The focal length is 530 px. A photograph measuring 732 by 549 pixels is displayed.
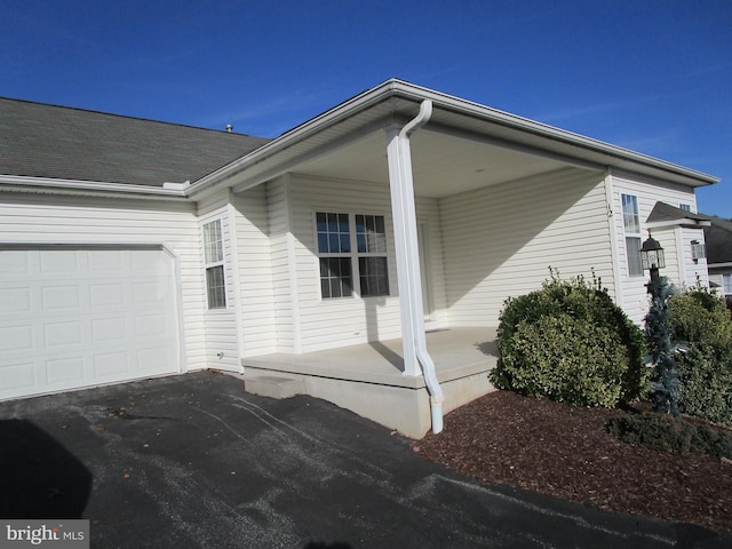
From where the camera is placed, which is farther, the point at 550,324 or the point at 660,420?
the point at 550,324

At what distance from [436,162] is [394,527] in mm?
5480

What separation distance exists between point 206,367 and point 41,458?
3.90 metres

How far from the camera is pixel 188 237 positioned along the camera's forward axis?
8961 millimetres

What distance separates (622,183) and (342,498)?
7.39 m

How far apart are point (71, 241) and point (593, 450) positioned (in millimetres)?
7267

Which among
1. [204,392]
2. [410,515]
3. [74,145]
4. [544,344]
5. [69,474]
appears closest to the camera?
[410,515]

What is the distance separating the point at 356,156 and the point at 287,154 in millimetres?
960

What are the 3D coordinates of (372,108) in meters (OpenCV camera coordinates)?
(0.06, -1.68, 5.36)

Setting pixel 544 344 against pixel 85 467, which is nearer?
pixel 85 467

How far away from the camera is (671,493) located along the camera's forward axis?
393 cm

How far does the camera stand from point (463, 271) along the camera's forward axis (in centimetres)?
1080

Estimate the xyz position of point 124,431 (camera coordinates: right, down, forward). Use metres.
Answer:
(-2.63, 1.71, 5.78)

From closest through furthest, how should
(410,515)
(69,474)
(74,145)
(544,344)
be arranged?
(410,515) → (69,474) → (544,344) → (74,145)

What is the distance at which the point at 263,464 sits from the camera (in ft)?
15.9

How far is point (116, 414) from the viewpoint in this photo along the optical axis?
6.42m

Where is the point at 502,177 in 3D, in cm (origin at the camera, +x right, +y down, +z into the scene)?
(244, -173, 949)

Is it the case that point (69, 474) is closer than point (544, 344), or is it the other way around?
point (69, 474)

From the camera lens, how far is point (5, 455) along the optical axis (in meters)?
5.13

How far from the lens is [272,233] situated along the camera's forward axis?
8391 mm

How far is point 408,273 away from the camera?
552 cm

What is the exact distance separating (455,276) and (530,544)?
7751mm

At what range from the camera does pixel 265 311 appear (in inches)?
327
